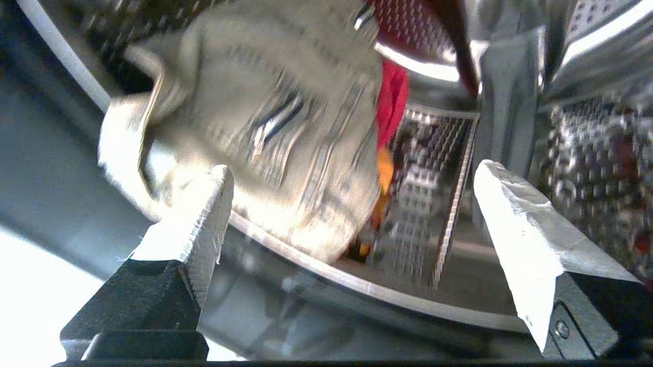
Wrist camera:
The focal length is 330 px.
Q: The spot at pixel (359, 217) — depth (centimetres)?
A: approximately 28.6cm
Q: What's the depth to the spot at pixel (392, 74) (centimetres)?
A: approximately 37.7cm
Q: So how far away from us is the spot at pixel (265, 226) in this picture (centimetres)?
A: approximately 28.3cm
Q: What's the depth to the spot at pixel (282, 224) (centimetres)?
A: approximately 27.9cm
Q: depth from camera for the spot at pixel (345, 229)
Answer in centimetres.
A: approximately 28.2cm
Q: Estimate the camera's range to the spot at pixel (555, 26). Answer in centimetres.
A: approximately 43.6cm
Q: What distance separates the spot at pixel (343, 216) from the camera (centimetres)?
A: approximately 28.2cm
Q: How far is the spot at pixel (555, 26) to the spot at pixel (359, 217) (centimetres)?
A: approximately 40.0cm
